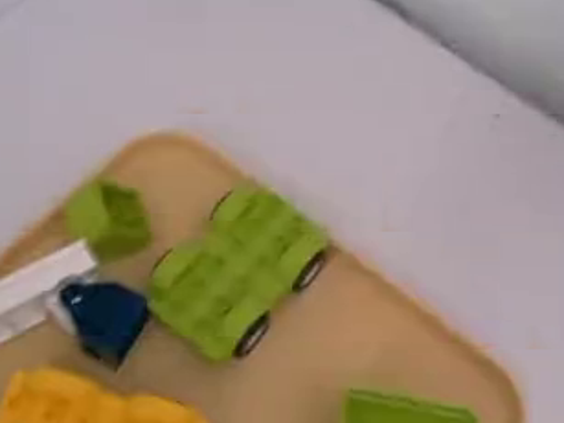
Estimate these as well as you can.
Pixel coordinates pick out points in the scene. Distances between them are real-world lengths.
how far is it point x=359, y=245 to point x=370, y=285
It comes to 2.8 centimetres.
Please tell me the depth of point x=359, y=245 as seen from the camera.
The camera is 41.3 centimetres from point x=359, y=245.
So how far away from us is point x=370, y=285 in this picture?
Around 39.6 centimetres.
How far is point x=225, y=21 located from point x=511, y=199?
They're about 21.9 centimetres apart.
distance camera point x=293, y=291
It's about 38.7 centimetres away.
